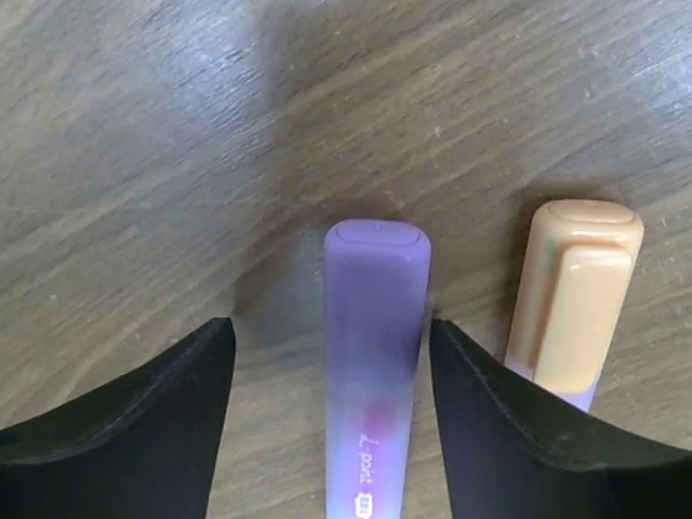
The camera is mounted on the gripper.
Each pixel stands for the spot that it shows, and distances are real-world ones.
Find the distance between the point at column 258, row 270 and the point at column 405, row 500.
Roughly 98 mm
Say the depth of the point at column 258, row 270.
Roughly 151 mm
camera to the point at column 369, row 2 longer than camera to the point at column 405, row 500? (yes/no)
No
